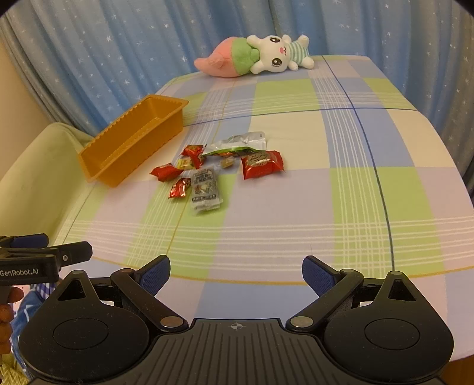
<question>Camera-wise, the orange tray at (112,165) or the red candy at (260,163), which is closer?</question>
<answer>The red candy.</answer>
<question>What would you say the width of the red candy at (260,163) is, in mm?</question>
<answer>35 mm.</answer>
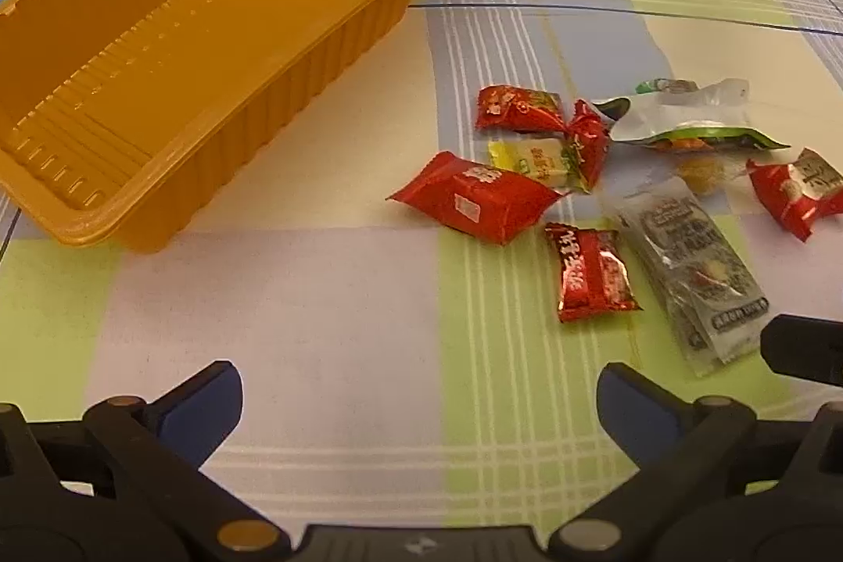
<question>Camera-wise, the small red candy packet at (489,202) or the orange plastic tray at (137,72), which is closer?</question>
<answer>The small red candy packet.</answer>
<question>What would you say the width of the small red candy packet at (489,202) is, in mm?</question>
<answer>29 mm.</answer>
